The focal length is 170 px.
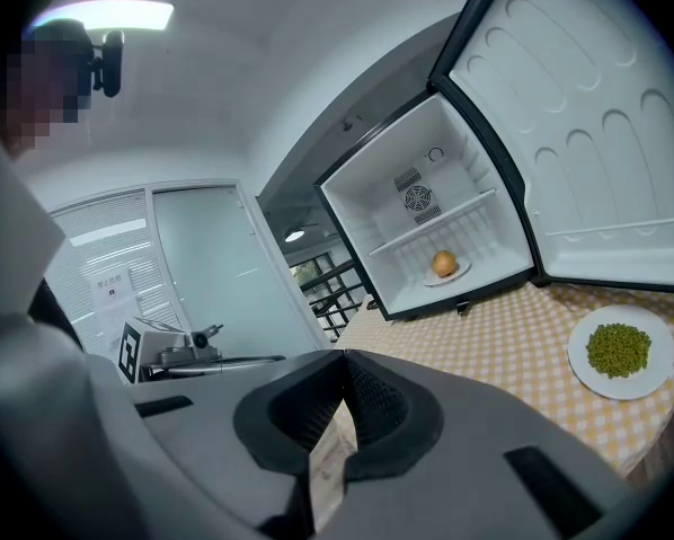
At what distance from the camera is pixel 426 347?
31.5 cm

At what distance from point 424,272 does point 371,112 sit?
2883mm

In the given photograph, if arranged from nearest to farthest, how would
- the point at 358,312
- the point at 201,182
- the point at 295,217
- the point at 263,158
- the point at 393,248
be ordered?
the point at 393,248 < the point at 358,312 < the point at 201,182 < the point at 263,158 < the point at 295,217

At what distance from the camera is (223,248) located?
1.462 meters

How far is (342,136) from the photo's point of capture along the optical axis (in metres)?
2.385

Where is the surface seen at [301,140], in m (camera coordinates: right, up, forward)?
(-0.336, 1.193, 1.339)

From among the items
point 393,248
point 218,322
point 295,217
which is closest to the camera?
point 393,248

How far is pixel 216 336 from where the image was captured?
1184 millimetres

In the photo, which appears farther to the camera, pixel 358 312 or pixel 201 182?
pixel 201 182

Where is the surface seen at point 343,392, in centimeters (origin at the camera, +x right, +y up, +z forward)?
(0.4, -8.1, 9.9)

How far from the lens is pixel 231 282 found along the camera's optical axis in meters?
1.425

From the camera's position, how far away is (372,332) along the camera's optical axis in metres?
0.524

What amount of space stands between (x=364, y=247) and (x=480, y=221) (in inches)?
15.05

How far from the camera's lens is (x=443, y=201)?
468 mm

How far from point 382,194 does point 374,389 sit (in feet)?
2.036

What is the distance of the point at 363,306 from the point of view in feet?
2.755

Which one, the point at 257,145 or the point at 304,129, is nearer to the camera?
the point at 304,129

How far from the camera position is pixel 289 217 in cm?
383.7

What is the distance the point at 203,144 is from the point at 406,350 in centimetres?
274.3

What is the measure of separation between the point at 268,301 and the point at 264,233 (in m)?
0.720

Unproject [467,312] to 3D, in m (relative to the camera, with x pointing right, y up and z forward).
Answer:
(0.300, -0.100, 0.330)

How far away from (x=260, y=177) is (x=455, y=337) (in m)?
2.210

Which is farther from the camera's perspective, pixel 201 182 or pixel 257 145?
pixel 257 145
